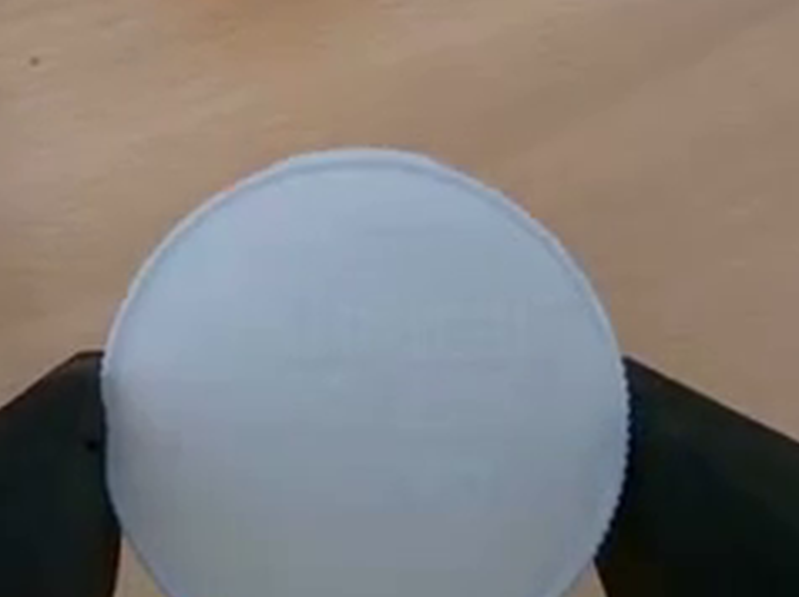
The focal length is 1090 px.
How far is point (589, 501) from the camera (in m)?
0.088
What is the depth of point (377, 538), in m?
0.089
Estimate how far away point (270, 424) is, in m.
0.090
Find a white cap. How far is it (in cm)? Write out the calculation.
Position in the image: (360, 417)
Edges: (105, 415), (626, 415)
Size in the image = 626 - 105 = 521 px
True size: about 4.4 cm
Depth = focal length * true size / size in the image = 1090 * 4.4 / 521 = 9.2 cm
